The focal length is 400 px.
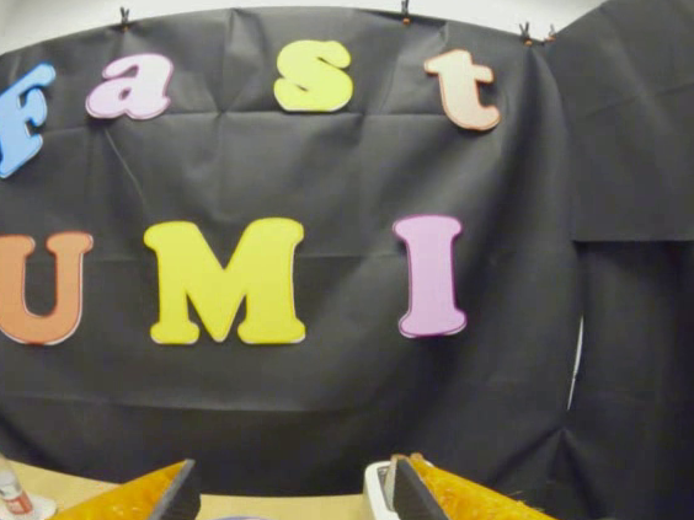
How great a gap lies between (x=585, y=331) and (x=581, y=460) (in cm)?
37.6

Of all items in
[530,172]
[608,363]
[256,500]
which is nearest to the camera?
[256,500]

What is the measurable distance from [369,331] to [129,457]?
2.148 ft

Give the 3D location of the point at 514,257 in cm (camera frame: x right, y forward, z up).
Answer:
(39.7, 87.9, 1.3)

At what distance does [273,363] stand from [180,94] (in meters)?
0.741

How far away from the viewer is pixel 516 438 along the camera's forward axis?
32.76 inches

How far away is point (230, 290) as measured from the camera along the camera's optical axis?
0.792 metres

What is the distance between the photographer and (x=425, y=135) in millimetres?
881

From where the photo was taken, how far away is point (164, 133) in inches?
30.90

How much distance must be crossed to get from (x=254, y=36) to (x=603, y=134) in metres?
0.897

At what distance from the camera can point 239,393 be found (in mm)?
767

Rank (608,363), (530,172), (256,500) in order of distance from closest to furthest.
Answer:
(256,500) → (608,363) → (530,172)

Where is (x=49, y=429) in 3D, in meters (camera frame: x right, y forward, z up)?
(-0.708, 0.662, -0.456)

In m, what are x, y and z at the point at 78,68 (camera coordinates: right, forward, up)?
(-0.694, 0.753, 0.620)

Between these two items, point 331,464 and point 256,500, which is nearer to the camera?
point 256,500

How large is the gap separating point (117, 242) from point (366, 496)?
0.750m

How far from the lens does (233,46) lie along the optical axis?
0.826m

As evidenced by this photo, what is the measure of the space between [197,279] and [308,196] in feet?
1.011

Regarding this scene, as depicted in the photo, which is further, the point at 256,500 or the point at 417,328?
the point at 417,328

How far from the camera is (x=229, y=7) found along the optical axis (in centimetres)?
83.2

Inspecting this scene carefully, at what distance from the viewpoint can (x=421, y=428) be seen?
833 mm

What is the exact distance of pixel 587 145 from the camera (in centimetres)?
81.6

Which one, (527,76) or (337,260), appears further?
(527,76)
